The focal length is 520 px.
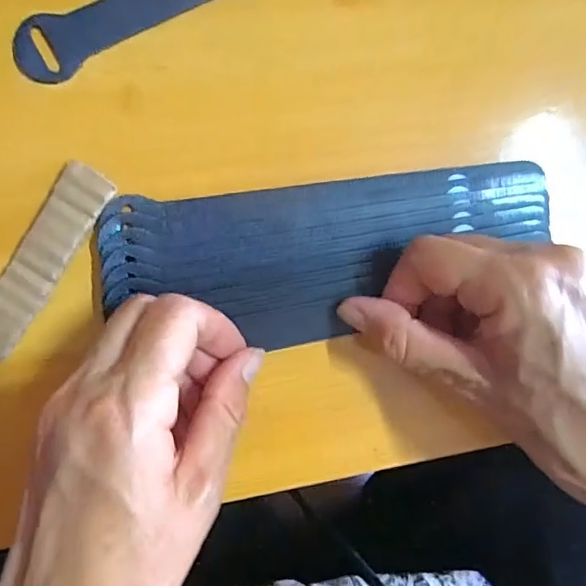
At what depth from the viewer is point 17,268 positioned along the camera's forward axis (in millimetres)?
214

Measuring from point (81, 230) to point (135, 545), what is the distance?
0.123 metres

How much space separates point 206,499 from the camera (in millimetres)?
182

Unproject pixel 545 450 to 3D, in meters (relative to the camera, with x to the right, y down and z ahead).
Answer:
(0.092, 0.057, 0.191)

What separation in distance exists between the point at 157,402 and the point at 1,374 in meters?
0.094

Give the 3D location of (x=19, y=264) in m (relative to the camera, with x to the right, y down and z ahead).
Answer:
(-0.111, -0.012, 0.215)

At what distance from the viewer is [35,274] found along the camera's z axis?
0.215 meters

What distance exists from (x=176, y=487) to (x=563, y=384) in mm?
137

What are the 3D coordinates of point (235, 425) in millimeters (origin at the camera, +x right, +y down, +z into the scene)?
(-22, 50, 198)

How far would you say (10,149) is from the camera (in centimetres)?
22.8

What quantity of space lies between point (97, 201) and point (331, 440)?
0.480ft

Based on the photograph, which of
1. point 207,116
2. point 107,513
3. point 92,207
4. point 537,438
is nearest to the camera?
point 107,513

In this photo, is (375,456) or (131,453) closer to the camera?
(131,453)

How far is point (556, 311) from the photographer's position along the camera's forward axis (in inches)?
7.18

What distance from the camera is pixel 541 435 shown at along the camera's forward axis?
0.620 feet

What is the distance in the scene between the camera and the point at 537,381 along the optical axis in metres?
0.185

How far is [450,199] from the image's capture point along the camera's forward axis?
23.7 centimetres

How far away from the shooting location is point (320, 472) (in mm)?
240

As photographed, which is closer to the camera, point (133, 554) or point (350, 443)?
point (133, 554)

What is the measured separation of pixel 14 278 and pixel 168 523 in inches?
4.63

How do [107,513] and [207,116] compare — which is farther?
[207,116]

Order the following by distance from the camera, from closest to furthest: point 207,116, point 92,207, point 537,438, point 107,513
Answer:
point 107,513 < point 537,438 < point 92,207 < point 207,116

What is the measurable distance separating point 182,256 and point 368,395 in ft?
0.342
